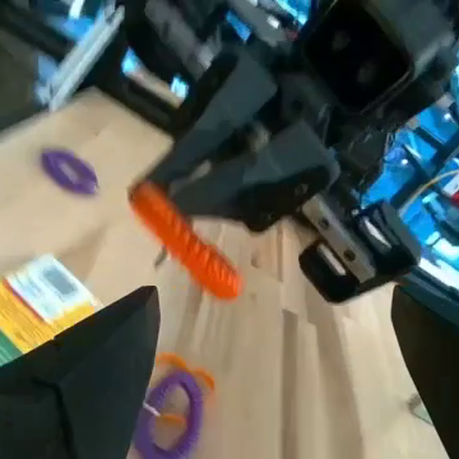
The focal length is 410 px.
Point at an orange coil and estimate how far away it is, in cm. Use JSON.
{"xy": [209, 268], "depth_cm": 11.9}
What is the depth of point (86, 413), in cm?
6.6
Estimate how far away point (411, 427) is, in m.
0.40
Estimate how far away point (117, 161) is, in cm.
45.8
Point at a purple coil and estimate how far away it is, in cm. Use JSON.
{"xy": [181, 380], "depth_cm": 27.0}
